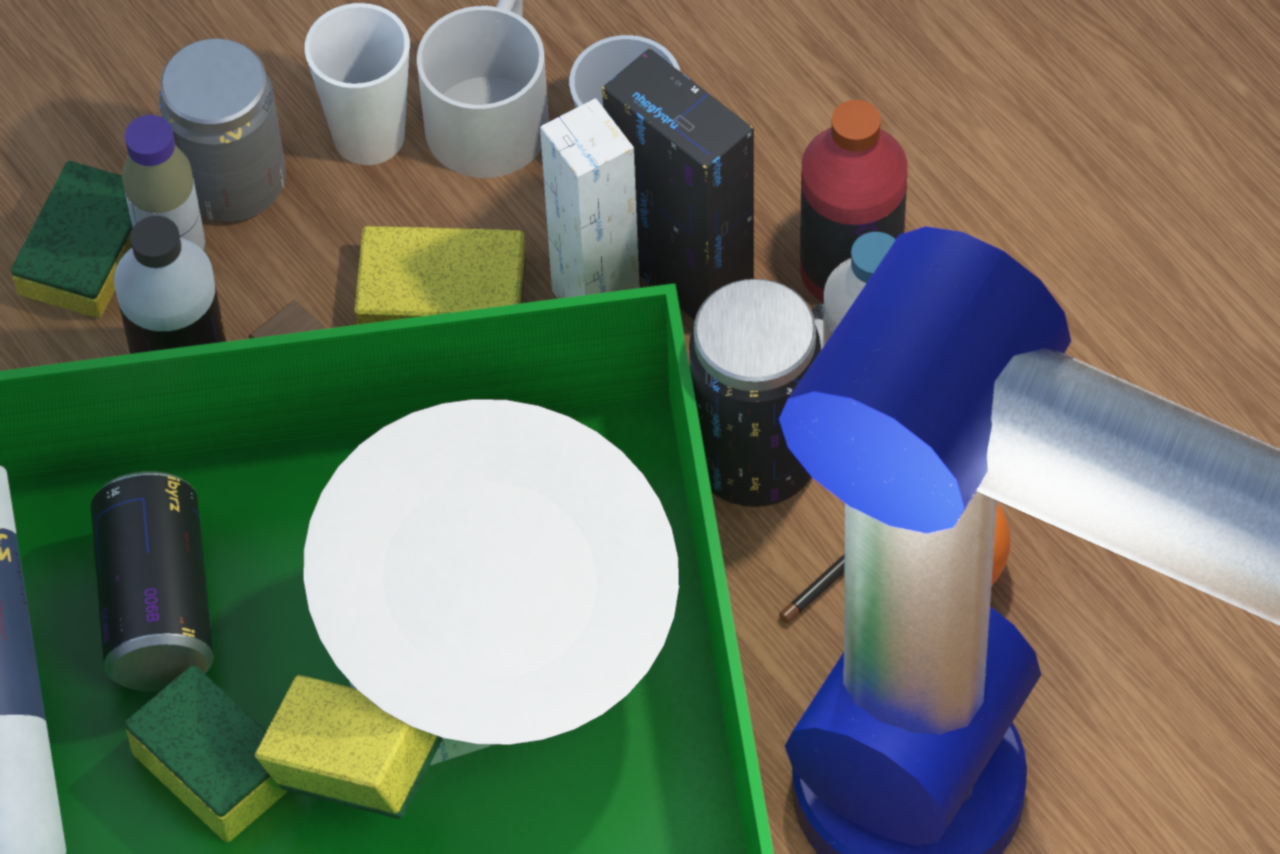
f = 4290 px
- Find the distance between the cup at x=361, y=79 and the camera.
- 9.3ft
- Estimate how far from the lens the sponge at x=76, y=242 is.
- 9.1ft
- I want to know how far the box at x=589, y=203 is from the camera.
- 8.6ft
